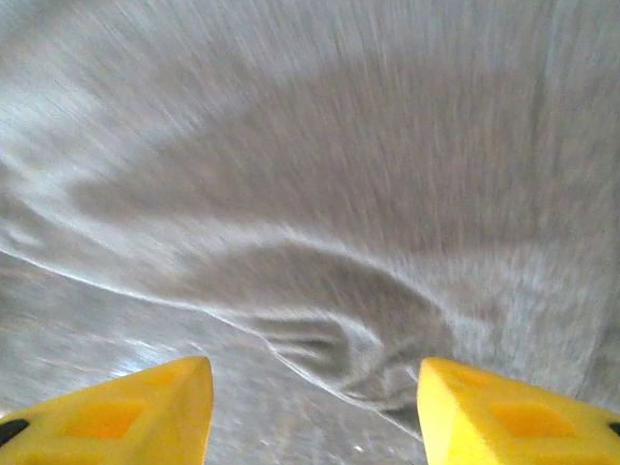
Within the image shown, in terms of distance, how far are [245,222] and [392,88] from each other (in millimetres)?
79

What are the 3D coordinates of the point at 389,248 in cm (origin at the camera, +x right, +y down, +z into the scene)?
(3.0, 0.6, 15.9)

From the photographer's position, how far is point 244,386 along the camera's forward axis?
21.3cm

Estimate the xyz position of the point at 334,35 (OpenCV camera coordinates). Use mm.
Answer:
(8, -65, 136)

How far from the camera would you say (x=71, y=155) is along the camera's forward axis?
0.622 feet

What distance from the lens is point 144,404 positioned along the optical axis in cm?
7.1

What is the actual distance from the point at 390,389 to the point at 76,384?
0.195 meters

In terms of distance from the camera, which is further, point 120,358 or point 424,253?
point 120,358

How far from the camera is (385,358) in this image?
17.9cm

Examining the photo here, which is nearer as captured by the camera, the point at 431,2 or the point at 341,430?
the point at 431,2

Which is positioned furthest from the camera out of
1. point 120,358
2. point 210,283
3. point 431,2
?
point 120,358

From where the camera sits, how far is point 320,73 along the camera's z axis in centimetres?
14.2

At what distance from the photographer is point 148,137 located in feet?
0.565

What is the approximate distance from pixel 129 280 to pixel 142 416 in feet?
0.501

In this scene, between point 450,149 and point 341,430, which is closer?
point 450,149

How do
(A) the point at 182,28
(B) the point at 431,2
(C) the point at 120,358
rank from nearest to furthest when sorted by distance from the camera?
(B) the point at 431,2 < (A) the point at 182,28 < (C) the point at 120,358

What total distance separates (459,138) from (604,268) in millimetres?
66

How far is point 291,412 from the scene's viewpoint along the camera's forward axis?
21.0cm

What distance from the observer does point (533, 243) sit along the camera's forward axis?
5.60 inches

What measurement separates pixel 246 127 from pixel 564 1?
109 millimetres

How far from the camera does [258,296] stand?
0.612ft

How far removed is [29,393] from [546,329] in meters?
0.309

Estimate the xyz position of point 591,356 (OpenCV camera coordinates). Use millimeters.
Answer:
(103, 45, 151)
